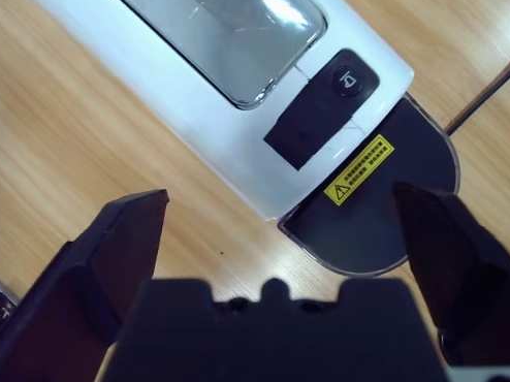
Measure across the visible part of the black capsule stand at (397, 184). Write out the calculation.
Physical size: about 10.1 cm
Edges: (320, 263), (446, 136)
Size in the image = sqrt((446 - 320)^2 + (263 - 136)^2) = 179 px
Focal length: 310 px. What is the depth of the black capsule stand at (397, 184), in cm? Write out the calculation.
Depth = focal length * physical size / size in the image = 310 * 10.1 / 179 = 17.5 cm
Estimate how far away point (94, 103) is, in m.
0.332
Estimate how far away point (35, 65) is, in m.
0.328
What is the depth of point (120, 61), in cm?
13.8
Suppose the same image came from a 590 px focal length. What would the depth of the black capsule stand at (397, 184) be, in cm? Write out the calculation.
Depth = focal length * physical size / size in the image = 590 * 10.1 / 179 = 33.3 cm
